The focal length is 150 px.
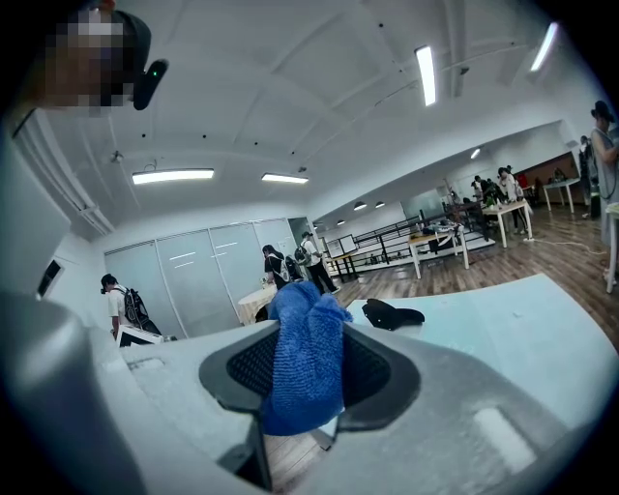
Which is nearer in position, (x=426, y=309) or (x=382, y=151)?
(x=426, y=309)

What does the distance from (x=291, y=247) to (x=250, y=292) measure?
5.682 feet

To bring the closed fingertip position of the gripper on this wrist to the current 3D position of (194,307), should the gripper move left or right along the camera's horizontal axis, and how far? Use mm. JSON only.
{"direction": "left", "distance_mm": 2218}

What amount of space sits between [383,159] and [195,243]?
484.9 cm

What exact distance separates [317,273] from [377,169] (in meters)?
3.133

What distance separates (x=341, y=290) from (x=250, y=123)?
162.54 inches

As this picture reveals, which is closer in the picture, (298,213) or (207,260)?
(207,260)

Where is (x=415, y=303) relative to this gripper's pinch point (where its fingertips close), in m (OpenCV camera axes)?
(0.617, 0.264, 0.604)

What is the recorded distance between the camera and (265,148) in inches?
115.27

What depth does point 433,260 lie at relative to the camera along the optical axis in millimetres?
2871

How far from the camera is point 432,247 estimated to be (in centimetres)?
324.0

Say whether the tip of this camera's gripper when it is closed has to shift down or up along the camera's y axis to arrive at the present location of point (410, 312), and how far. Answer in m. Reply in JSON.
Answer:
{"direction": "down", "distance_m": 0.221}

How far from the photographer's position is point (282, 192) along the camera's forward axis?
4.483 m

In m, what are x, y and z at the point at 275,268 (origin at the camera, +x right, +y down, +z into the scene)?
(-0.554, 0.307, 2.223)

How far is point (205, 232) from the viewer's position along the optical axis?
273.4cm

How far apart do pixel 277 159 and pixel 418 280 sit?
406.4 centimetres

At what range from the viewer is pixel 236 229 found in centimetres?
322.6

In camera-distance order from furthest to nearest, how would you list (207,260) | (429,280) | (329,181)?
(329,181)
(207,260)
(429,280)

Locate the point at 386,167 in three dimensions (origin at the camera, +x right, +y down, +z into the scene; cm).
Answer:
(195.3, -209.1, 322.2)

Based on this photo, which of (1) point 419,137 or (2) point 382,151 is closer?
(1) point 419,137

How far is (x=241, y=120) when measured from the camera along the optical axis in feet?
6.450

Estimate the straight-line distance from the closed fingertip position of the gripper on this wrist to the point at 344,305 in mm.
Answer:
2839

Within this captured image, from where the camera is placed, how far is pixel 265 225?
3781 mm

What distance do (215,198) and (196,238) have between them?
3.498 ft

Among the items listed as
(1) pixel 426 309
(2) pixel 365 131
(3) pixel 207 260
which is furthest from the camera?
(2) pixel 365 131

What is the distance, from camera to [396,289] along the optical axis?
8.020ft

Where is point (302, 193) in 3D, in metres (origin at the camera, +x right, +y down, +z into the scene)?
(-0.303, -1.991, 5.072)
